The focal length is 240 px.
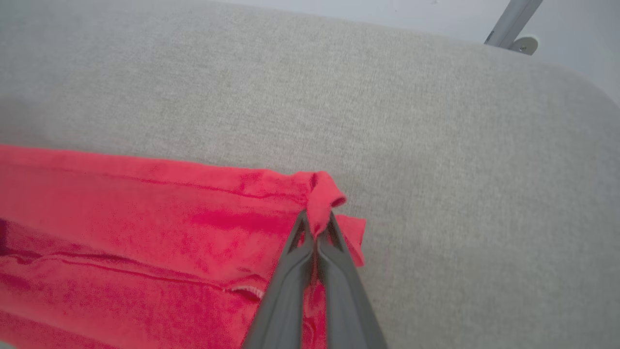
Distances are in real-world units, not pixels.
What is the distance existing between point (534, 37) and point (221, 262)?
595mm

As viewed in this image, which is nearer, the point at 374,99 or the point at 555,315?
the point at 555,315

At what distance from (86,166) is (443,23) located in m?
0.532

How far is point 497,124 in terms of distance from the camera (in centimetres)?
20.7

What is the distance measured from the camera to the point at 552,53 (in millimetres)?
414

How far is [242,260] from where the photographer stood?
14.6 cm

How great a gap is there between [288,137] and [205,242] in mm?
101

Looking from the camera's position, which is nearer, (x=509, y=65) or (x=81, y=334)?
(x=81, y=334)

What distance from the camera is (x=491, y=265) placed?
15.8 centimetres

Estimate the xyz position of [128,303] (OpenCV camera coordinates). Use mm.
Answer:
(-111, 81, 142)

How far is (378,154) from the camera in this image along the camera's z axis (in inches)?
7.62

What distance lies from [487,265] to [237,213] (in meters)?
0.173

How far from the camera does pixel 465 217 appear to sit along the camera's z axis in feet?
0.562

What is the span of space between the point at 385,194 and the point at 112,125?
0.241 meters

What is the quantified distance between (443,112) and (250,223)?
0.630 ft

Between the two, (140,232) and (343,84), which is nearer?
(140,232)

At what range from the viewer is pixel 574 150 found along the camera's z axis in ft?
0.642

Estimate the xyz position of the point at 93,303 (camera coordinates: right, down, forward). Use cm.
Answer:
(-13.5, 8.2, 14.2)

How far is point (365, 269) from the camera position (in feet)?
0.520

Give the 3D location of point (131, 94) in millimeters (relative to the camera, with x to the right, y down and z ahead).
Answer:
(-167, -74, 219)

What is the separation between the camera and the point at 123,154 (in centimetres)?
19.4
